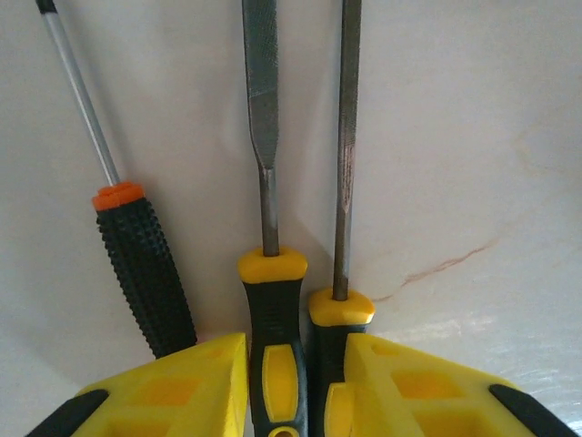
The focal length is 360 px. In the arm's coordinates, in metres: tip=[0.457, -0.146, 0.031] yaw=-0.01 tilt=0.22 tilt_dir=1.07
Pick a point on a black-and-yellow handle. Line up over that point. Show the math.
Black-and-yellow handle: at (271, 278)
Where the gripper would land: (297, 351)
Offset right in the picture ≈ -0.006 m
Offset up in the picture ≈ 0.022 m
Picture right, in the arm's axes = (cos(yaw), sin(yaw)) = (cos(-0.01), sin(-0.01)) = (1.000, -0.010)
Picture up, in the arm's axes = (-sin(yaw), cos(yaw)) = (0.010, 1.000)
Move = offset right × picture right + offset up × picture up = -0.006 × (1.000, -0.010) + 0.022 × (0.010, 1.000) = (-0.006, 0.022) m
Target = tip + move = (0.457, -0.146) + (-0.006, 0.022) = (0.451, -0.124) m
Length of the move = √((-0.006)² + 0.022²) = 0.023 m
Lined up already (within 0.02 m)? 0.023 ≥ 0.02, so no
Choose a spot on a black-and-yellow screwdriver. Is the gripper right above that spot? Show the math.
Black-and-yellow screwdriver: at (340, 311)
Where the gripper would land: (297, 351)
Offset right in the picture ≈ 0.011 m
Offset up in the picture ≈ 0.011 m
Picture right, in the arm's axes = (cos(yaw), sin(yaw)) = (cos(-0.01), sin(-0.01)) = (1.000, -0.010)
Picture up, in the arm's axes = (-sin(yaw), cos(yaw)) = (0.010, 1.000)
Move = offset right × picture right + offset up × picture up = 0.011 × (1.000, -0.010) + 0.011 × (0.010, 1.000) = (0.011, 0.011) m
Target = tip + move = (0.457, -0.146) + (0.011, 0.011) = (0.468, -0.135) m
Length of the move = √(0.011² + 0.011²) = 0.016 m
Lined up (within 0.02 m)? 0.016 < 0.02, so yes
